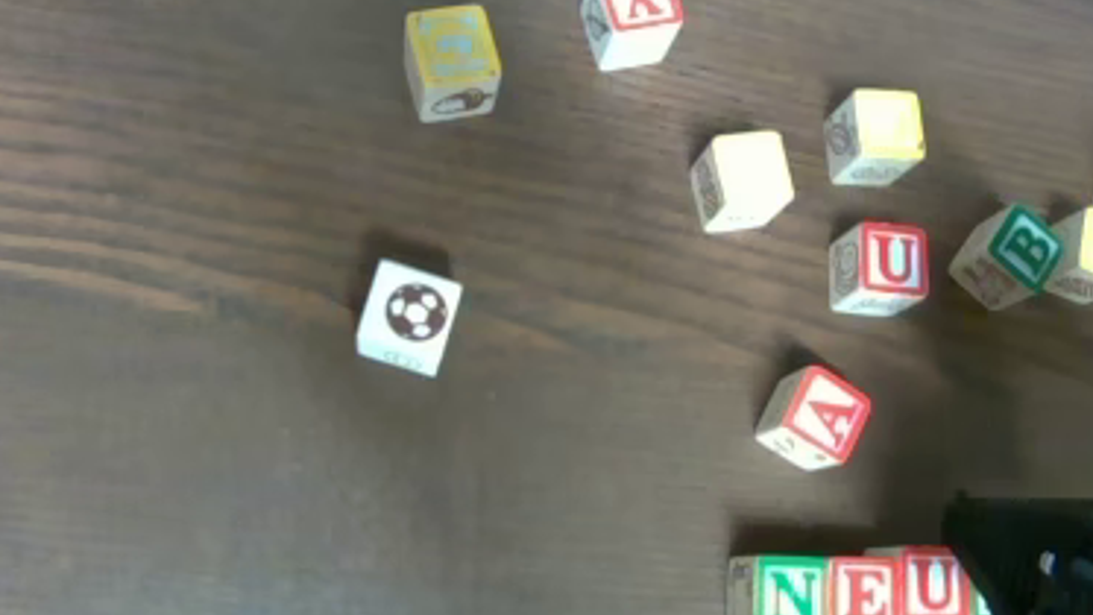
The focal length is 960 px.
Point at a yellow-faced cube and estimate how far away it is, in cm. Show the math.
Pixel: (452, 62)
Edges: (409, 69), (496, 56)
Apparent size = sqrt((496 - 409)^2 + (69 - 56)^2) = 88 px
Real size: about 3.3 cm
Distance from the camera = focal length * real size / apparent size = 960 * 3.3 / 88 = 36.0 cm
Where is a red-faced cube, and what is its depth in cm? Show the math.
Pixel: (877, 259)
Edges: (830, 269), (927, 269)
Apparent size = 927 - 830 = 97 px
Real size: about 3.9 cm
Distance from the camera = focal length * real size / apparent size = 960 * 3.9 / 97 = 38.6 cm
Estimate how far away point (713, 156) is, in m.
0.379
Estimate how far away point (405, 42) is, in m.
0.384
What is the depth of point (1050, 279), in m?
0.431
